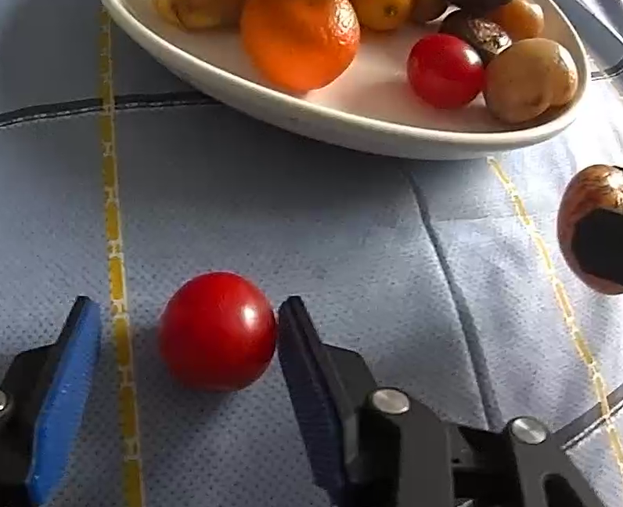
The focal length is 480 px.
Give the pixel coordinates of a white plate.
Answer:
(142, 6)

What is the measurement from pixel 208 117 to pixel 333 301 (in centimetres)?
8.6

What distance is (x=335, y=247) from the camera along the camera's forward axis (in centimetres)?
15.9

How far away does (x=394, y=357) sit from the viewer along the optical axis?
0.472 ft

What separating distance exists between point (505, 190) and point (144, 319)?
0.493ft

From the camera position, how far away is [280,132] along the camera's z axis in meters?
0.180

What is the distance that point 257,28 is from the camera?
0.158 m

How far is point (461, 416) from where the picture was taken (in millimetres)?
139

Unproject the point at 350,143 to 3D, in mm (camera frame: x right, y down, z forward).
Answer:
(13, -35, 153)

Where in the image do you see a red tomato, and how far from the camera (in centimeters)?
(216, 331), 10.9 centimeters

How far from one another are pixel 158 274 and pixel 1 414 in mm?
79

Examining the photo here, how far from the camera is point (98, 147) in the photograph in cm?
15.9

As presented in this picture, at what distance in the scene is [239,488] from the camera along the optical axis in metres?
0.115

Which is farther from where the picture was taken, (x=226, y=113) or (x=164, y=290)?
(x=226, y=113)

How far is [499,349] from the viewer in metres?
0.153

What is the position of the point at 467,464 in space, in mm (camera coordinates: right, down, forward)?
(29, 37, 76)

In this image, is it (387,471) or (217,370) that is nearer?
(387,471)

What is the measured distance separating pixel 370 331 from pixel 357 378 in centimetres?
5.5

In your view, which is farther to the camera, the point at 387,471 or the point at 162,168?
the point at 162,168
